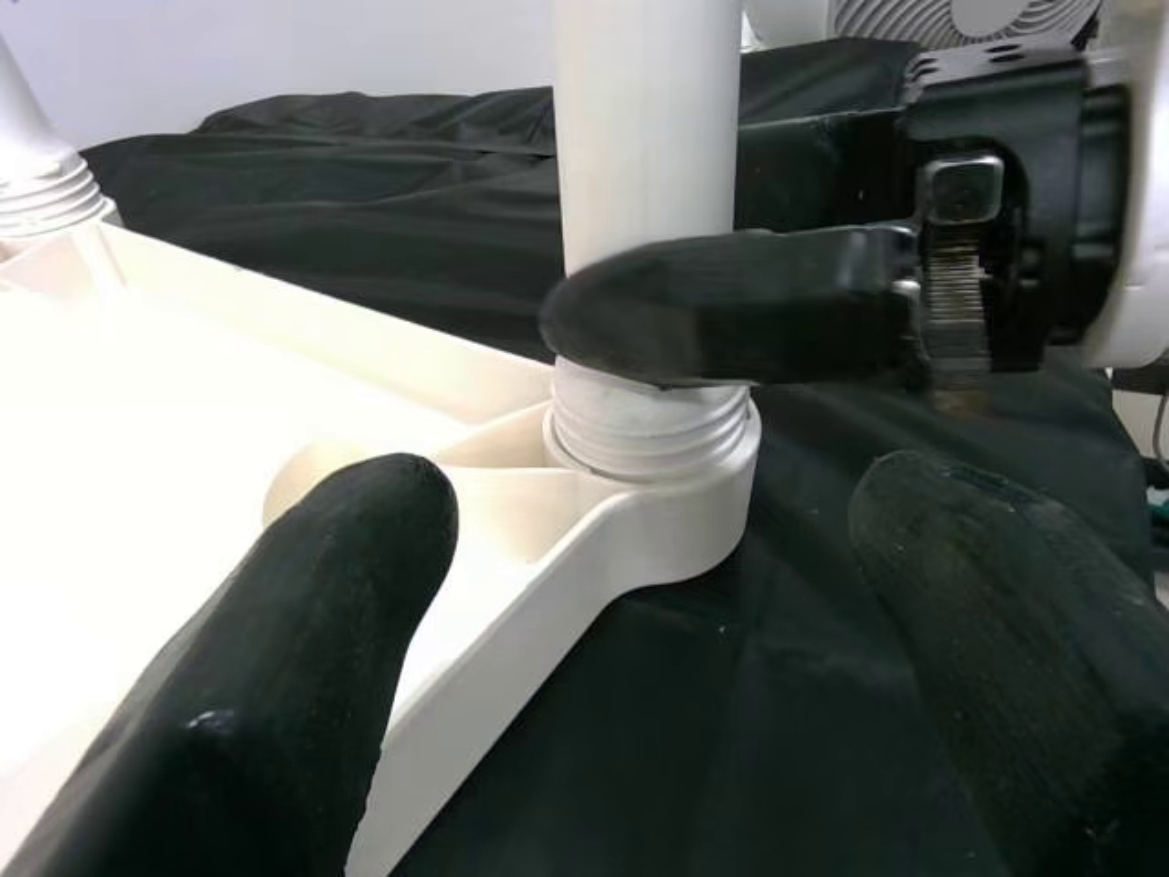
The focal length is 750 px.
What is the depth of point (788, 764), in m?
0.163
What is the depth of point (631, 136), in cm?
13.0
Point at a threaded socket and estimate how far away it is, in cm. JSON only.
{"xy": [647, 428], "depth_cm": 16.4}
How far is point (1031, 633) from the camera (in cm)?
6.5
